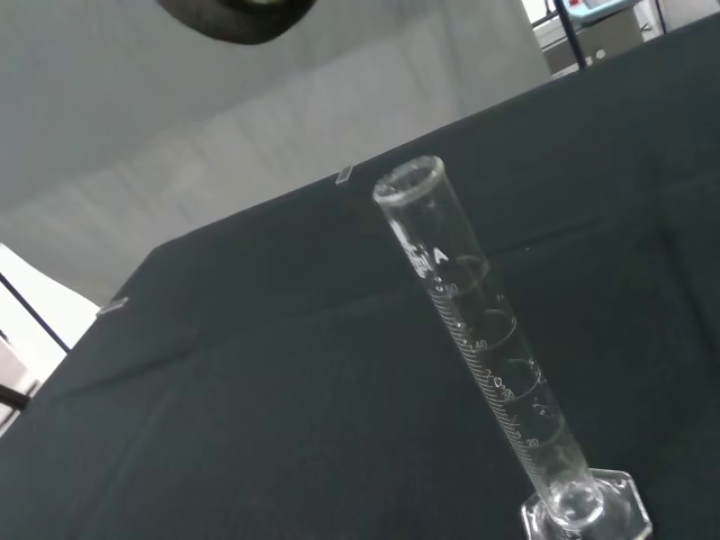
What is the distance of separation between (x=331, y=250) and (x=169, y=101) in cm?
112.9

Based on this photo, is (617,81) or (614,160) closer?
(614,160)

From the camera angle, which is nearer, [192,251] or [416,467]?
[416,467]

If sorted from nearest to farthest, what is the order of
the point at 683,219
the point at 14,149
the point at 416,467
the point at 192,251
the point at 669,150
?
1. the point at 416,467
2. the point at 683,219
3. the point at 669,150
4. the point at 192,251
5. the point at 14,149

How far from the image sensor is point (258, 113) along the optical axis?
1.671 meters

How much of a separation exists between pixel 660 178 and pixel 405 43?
1.042 meters

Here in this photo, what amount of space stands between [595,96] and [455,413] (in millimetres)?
433

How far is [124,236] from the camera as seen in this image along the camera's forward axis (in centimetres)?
195.5

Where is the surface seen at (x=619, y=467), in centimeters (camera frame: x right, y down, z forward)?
(12.9, 9.9, 34.9)

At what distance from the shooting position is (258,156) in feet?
5.676

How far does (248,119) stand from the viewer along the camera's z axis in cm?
168.7

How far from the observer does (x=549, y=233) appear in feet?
1.811

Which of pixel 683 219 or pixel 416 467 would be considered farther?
pixel 683 219

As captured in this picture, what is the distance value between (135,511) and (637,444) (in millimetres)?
363

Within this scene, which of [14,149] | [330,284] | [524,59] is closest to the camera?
[330,284]

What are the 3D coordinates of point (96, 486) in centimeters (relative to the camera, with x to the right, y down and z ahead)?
(-22.2, 17.9, 57.6)

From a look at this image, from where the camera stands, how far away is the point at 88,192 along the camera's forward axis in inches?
74.20

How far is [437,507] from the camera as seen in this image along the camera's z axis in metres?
0.384

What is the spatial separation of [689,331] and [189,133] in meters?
1.523

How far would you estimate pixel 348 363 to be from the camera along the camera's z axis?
0.541m

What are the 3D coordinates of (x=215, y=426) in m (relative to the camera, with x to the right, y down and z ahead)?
(-0.120, 0.127, 0.560)

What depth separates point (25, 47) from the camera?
1.643 metres

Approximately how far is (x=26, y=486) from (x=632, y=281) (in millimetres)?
551
